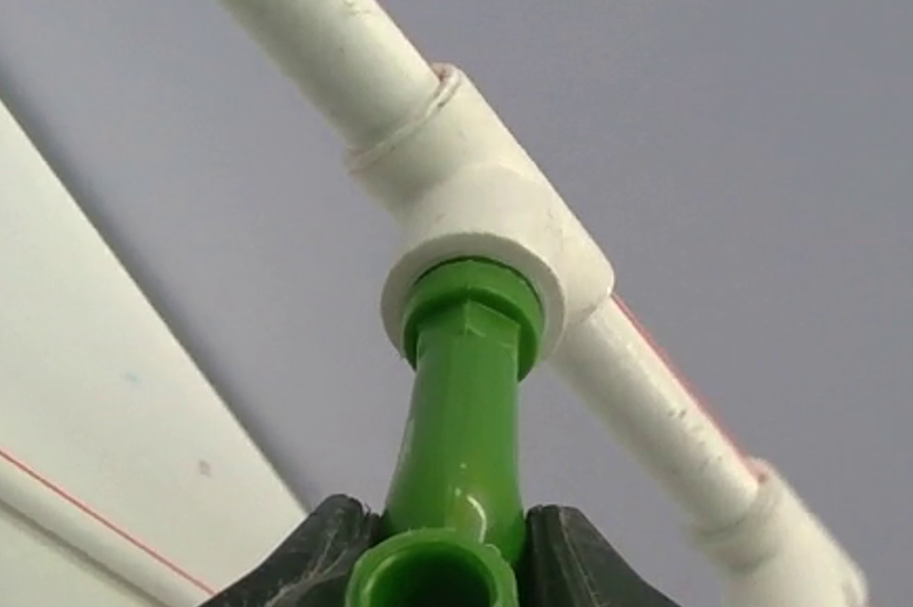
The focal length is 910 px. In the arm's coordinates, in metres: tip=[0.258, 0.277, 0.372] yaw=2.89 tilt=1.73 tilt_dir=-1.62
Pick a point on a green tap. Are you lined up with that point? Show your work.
Green tap: pixel (449, 518)
Where the gripper would land if lowered vertically: below the picture
Offset right in the picture ≈ -0.012 m
Offset up in the picture ≈ -0.018 m, ignoring height (the point only appears above the landing spot because of the viewpoint)
Picture right, in the arm's axes = (cos(yaw), sin(yaw)) = (cos(2.89), sin(2.89)) = (-0.969, 0.249)
Picture up, in the arm's axes = (-sin(yaw), cos(yaw)) = (-0.249, -0.969)
Move = offset right * picture right + offset up * picture up = -0.012 * (-0.969, 0.249) + (-0.018) * (-0.249, -0.969) = (0.016, 0.014) m
Target = tip + move = (0.258, 0.277) + (0.016, 0.014) = (0.274, 0.291) m
Length of the move = sqrt(0.016^2 + 0.014^2) = 0.021 m
Lined up (within 0.02 m)? 0.021 >= 0.02, so no
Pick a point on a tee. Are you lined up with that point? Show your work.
Tee: pixel (476, 225)
Where the gripper would land if lowered vertically: below the picture
Offset right in the picture ≈ -0.020 m
Offset up in the picture ≈ 0.051 m
Picture right, in the arm's axes = (cos(yaw), sin(yaw)) = (cos(2.89), sin(2.89)) = (-0.969, 0.249)
Picture up, in the arm's axes = (-sin(yaw), cos(yaw)) = (-0.249, -0.969)
Move = offset right * picture right + offset up * picture up = -0.020 * (-0.969, 0.249) + 0.051 * (-0.249, -0.969) = (0.007, -0.054) m
Target = tip + move = (0.258, 0.277) + (0.007, -0.054) = (0.265, 0.223) m
Length of the move = sqrt(0.007^2 + (-0.054)^2) = 0.054 m
Lined up (within 0.02 m)? 0.054 >= 0.02, so no
